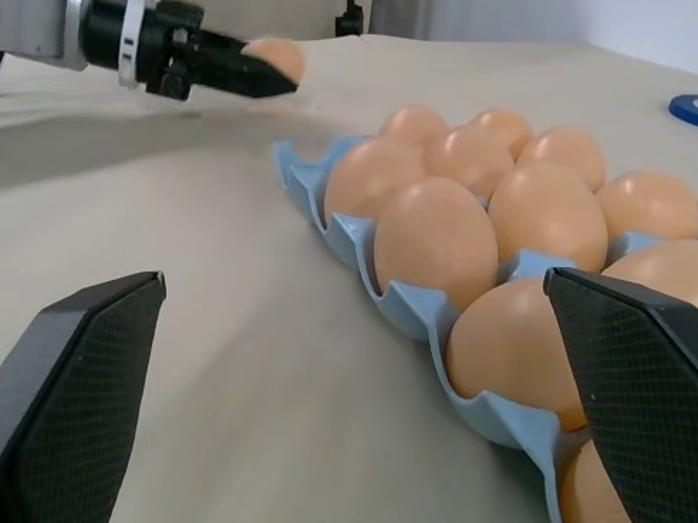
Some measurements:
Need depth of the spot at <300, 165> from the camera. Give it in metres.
Relative to the camera, the spot at <300, 165> sits at a depth of 0.253 m.
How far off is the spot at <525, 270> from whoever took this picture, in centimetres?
Measured from the camera, the spot at <525, 270> is 17.9 cm away.
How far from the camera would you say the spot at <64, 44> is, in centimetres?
Looking through the camera, the spot at <64, 44> is about 34.9 cm away.
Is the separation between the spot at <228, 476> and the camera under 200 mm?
yes
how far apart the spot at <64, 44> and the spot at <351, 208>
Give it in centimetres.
Going straight from the spot at <64, 44> to the spot at <351, 208> covers 26.0 cm.
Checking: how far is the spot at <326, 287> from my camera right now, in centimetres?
The camera sees the spot at <326, 287> at a depth of 22.5 cm.
